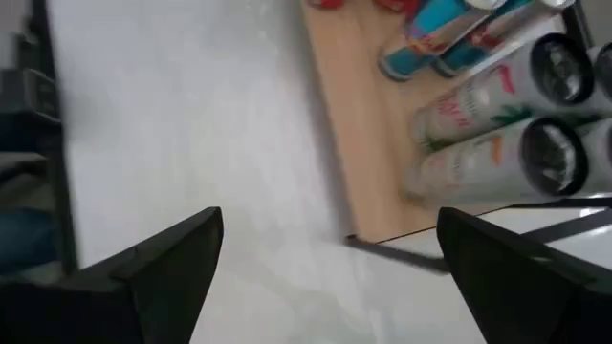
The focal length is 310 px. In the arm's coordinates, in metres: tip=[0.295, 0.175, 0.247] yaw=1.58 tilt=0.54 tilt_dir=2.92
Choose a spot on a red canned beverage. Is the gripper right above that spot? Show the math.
Red canned beverage: at (538, 82)
Where the gripper would land: (283, 224)
Error right in the picture ~ 0.156 m
Error up in the picture ~ 0.094 m
Picture right, in the arm's axes = (cos(yaw), sin(yaw)) = (cos(1.58), sin(1.58)) = (-0.009, 1.000)
Picture up, in the arm's axes = (-sin(yaw), cos(yaw)) = (-1.000, -0.009)
Move = error right * picture right + error up * picture up = 0.156 * (-0.009, 1.000) + 0.094 * (-1.000, -0.009) = (-0.095, 0.155) m
New position = tip + move = (0.295, 0.175) + (-0.095, 0.155) = (0.200, 0.330) m
Length of the move = sqrt((-0.095)**2 + 0.155**2) = 0.182 m
Lined up (within 0.02 m)? 0.182 >= 0.02, so no
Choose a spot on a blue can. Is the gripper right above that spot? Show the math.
Blue can: at (447, 18)
Where the gripper would land: (283, 224)
Error right in the picture ~ 0.123 m
Error up in the picture ~ 0.168 m
Picture right, in the arm's axes = (cos(yaw), sin(yaw)) = (cos(1.58), sin(1.58)) = (-0.009, 1.000)
Picture up, in the arm's axes = (-sin(yaw), cos(yaw)) = (-1.000, -0.009)
Move = error right * picture right + error up * picture up = 0.123 * (-0.009, 1.000) + 0.168 * (-1.000, -0.009) = (-0.169, 0.121) m
New position = tip + move = (0.295, 0.175) + (-0.169, 0.121) = (0.126, 0.296) m
Length of the move = sqrt((-0.169)**2 + 0.121**2) = 0.208 m
Lined up (within 0.02 m)? 0.208 >= 0.02, so no
